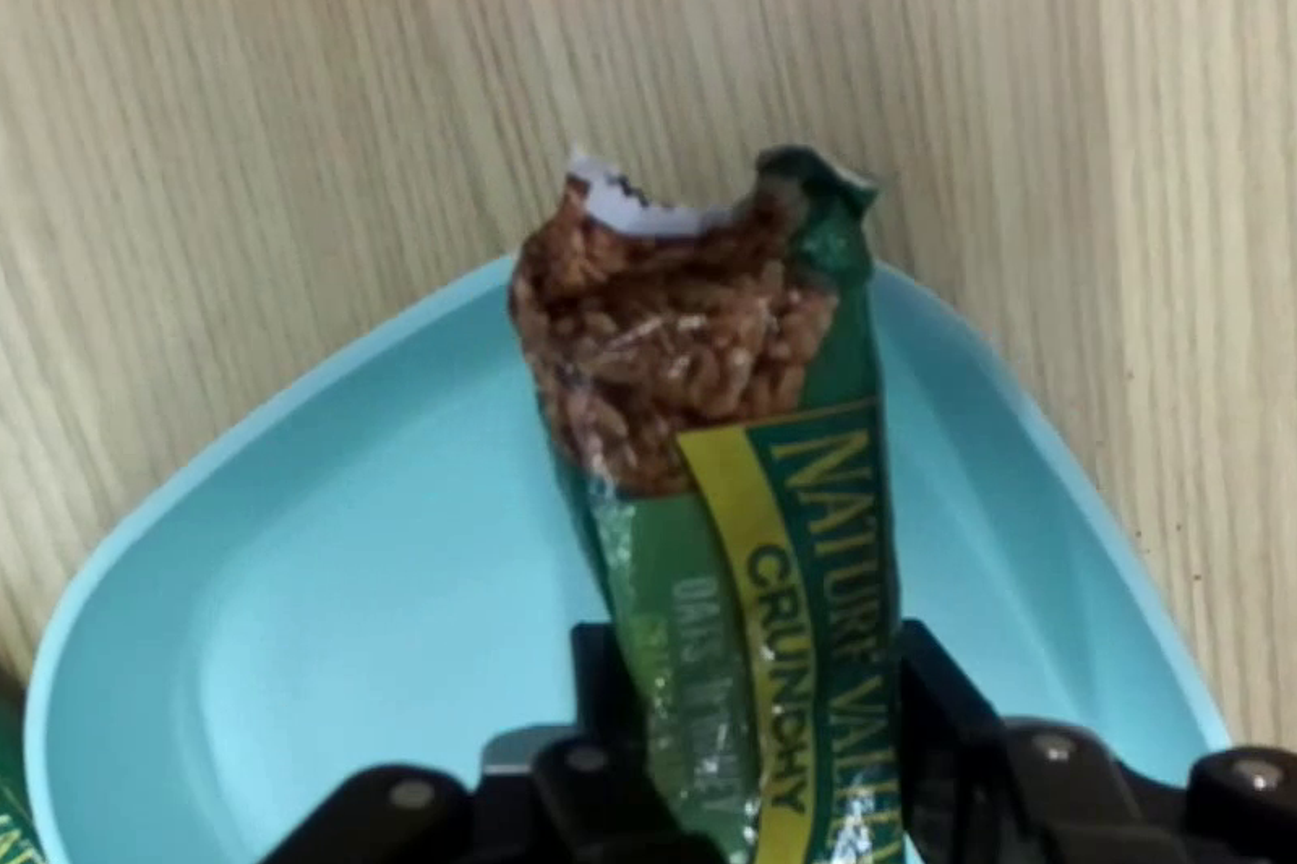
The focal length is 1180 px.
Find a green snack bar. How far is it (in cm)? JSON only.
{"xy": [688, 310], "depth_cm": 13.0}
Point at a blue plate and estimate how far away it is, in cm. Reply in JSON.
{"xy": [312, 621], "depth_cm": 22.4}
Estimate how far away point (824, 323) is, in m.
0.132
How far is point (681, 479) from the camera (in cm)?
13.6
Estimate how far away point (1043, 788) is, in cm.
11.4
